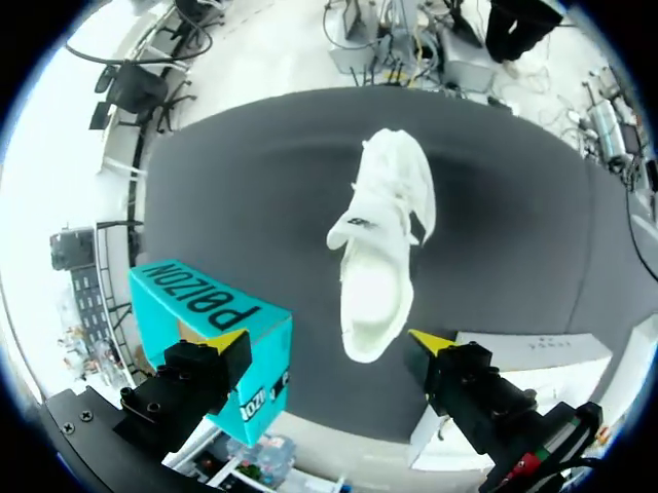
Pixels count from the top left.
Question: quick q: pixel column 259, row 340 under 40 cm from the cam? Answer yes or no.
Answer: yes

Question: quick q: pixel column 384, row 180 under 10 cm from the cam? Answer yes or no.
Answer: no

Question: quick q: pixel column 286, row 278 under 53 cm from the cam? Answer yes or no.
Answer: yes

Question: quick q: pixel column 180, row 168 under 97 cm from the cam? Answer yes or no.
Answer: yes

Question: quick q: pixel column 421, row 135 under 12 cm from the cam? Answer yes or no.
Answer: no

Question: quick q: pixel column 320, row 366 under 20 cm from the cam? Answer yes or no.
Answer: no

